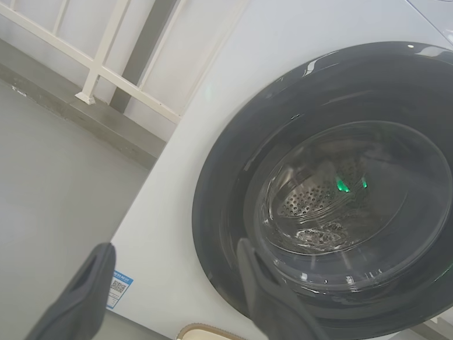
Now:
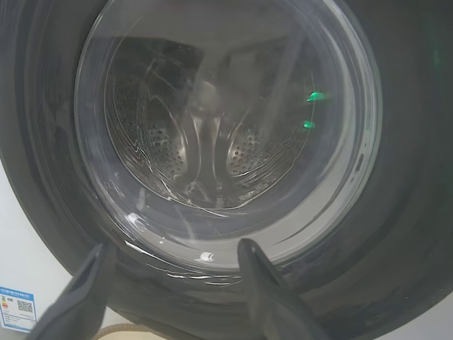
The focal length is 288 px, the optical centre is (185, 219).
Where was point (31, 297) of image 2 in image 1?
[129, 281]
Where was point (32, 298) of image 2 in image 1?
[130, 282]
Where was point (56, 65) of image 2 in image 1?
[279, 139]
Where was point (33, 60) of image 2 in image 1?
[269, 132]
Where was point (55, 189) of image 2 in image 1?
[222, 217]
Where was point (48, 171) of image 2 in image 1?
[225, 204]
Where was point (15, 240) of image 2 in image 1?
[149, 236]
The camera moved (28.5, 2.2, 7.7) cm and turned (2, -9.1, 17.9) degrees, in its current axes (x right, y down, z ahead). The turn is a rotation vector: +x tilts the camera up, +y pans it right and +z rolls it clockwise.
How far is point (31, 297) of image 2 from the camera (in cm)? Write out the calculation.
In image 1: (129, 281)
Lens distortion: small
Corrected for the turn = (129, 281) rotated by (-2, 9.1, -17.9) degrees = (198, 298)
Shift in x = 198 - 31 = 167 px
Pixels from centre = 198 - 185 = 13 px
Depth = (focal length * move right - pixels from centre * move ahead) / shift = (288 * 28.5 - 13 * 7.7) / 167 = (8208 - 100.1) / 167 = 8107.9 / 167 = 48.6 cm
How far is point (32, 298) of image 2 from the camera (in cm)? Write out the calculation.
In image 1: (130, 282)
Lens distortion: small
Corrected for the turn = (130, 282) rotated by (-2, 9.1, -17.9) degrees = (199, 298)
Shift in x = 199 - 32 = 167 px
Pixels from centre = 199 - 185 = 14 px
Depth = (focal length * move right - pixels from centre * move ahead) / shift = (288 * 28.5 - 14 * 7.7) / 167 = (8208 - 107.8) / 167 = 8100.2 / 167 = 48.5 cm
